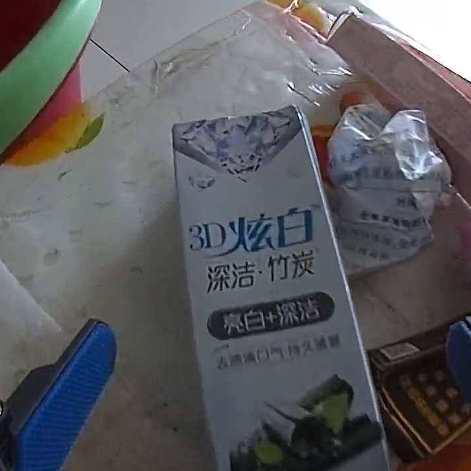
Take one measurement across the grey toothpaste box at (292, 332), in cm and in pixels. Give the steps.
Real size ≈ 4.5 cm
Edges: (196, 352), (356, 319)
Apparent size = √((356 - 196)² + (352 - 319)²) = 163 px
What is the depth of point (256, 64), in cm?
21.9
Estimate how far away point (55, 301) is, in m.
0.131
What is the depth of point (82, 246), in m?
0.145
